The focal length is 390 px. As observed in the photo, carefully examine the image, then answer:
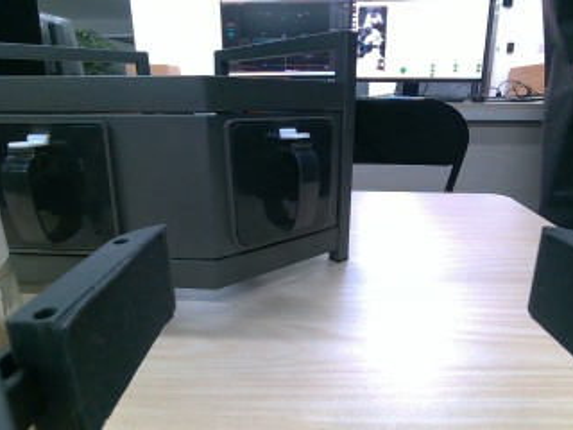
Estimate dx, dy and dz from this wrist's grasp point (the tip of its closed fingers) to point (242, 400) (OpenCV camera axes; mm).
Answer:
(-33, 62, 33)

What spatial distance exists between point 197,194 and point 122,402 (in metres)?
0.093

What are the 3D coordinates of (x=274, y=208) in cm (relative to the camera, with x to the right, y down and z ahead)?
(-0.6, -0.3, 21.2)

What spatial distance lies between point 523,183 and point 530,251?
1477mm

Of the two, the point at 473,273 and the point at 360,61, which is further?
the point at 360,61

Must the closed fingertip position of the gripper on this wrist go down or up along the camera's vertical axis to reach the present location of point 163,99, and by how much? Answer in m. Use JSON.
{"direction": "up", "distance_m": 0.060}

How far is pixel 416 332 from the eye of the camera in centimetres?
18.2

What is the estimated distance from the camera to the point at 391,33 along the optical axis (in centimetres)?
172.6

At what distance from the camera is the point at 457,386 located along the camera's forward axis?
0.146 metres

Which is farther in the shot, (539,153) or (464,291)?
(539,153)

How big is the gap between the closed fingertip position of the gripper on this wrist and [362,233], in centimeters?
21.3

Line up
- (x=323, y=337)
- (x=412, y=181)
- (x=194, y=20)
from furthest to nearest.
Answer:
1. (x=194, y=20)
2. (x=412, y=181)
3. (x=323, y=337)

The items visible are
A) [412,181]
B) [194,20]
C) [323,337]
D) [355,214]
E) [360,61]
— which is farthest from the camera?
[194,20]

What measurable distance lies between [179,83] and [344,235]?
0.138m

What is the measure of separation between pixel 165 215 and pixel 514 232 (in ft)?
0.915

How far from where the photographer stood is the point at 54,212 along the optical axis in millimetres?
194

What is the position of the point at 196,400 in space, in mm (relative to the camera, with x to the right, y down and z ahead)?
(-33, 68, 146)

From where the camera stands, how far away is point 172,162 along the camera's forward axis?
19.2cm

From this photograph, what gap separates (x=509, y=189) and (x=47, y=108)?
169.5 cm

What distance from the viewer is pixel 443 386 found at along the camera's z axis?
0.147m

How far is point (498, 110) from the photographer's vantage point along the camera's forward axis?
4.836 feet

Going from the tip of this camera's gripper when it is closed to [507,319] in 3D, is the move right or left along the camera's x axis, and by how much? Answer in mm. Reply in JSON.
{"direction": "right", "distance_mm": 95}

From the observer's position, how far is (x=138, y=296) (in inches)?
3.23

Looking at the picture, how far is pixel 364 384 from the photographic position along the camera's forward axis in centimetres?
15.0

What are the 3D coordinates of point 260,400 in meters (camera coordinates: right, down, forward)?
(-0.009, 0.068, 0.144)

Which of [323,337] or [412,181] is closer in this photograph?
[323,337]

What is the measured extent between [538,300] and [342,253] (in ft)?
0.570
